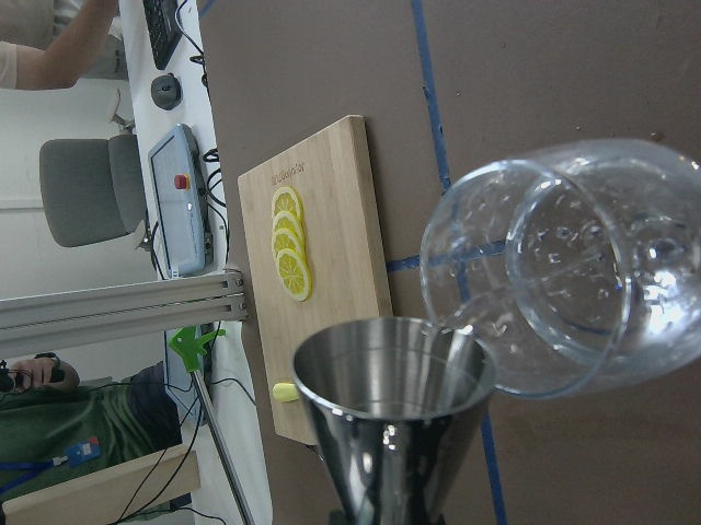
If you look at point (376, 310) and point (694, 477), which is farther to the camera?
point (376, 310)

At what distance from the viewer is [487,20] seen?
35.5 cm

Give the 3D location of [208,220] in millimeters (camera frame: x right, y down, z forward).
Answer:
(-280, -89, 1004)

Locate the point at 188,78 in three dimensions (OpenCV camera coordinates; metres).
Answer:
(-0.325, -0.377, 1.023)

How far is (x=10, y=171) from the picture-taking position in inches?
87.39

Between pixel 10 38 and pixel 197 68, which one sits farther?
pixel 10 38

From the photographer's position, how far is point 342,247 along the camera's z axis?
48.9 cm

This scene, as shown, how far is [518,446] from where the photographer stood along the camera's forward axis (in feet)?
1.23

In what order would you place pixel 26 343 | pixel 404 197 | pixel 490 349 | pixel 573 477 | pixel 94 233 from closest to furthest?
1. pixel 490 349
2. pixel 573 477
3. pixel 404 197
4. pixel 26 343
5. pixel 94 233

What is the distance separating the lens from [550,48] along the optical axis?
322mm

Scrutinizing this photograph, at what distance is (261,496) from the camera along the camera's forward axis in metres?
0.95

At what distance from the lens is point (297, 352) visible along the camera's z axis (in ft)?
0.53

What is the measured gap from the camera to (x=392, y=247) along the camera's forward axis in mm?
456

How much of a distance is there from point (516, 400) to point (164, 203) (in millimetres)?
964

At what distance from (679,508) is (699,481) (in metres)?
0.02

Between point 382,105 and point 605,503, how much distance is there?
1.132ft

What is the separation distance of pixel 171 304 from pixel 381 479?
544 millimetres

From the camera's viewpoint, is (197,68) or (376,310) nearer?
(376,310)

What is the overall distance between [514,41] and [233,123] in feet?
1.40

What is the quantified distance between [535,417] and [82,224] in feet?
6.28

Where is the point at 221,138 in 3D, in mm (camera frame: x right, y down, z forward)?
(-179, -176, 707)

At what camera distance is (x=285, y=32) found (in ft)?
1.82

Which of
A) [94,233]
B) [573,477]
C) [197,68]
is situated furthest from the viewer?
[94,233]
